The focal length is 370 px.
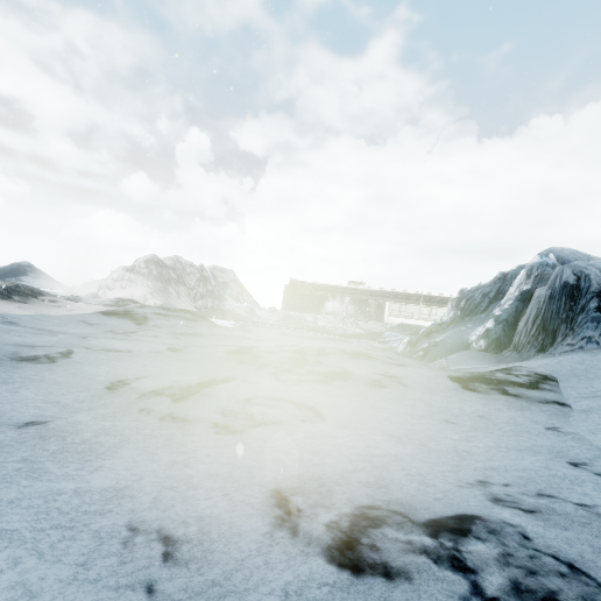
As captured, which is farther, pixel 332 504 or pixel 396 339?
pixel 396 339

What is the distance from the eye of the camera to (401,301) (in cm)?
4759

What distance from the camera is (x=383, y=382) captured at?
5815 millimetres

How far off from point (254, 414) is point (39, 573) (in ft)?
7.01

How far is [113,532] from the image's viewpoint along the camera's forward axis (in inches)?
66.7

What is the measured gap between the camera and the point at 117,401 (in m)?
3.61

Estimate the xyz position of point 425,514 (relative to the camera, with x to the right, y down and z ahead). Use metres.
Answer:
(0.66, 1.14, 2.00)

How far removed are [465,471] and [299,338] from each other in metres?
14.0

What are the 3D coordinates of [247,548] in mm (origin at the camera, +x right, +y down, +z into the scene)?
(-238, 1107, 1653)

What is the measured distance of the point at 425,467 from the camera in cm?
279

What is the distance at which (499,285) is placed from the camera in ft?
48.6

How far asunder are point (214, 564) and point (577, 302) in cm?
1040

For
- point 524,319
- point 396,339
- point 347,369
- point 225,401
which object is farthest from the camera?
point 396,339

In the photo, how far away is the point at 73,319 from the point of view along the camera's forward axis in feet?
38.2

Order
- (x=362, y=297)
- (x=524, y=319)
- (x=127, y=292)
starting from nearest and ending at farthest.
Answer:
1. (x=524, y=319)
2. (x=127, y=292)
3. (x=362, y=297)

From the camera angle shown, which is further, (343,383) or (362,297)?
(362,297)

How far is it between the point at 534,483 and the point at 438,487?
807 mm

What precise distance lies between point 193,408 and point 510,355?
9766 mm

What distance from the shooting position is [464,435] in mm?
3876

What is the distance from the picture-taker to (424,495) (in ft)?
7.44

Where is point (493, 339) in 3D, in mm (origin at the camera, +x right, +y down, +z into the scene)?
(5825, 1208, 11490)

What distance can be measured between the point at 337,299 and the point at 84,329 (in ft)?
134

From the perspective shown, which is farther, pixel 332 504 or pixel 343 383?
pixel 343 383
